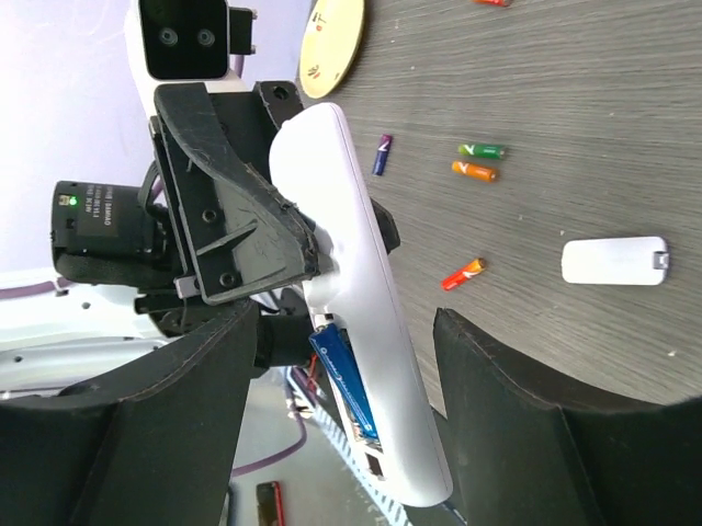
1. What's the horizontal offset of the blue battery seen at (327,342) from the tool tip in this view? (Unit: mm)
6mm left
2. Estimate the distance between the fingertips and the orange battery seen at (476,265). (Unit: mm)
About 203mm
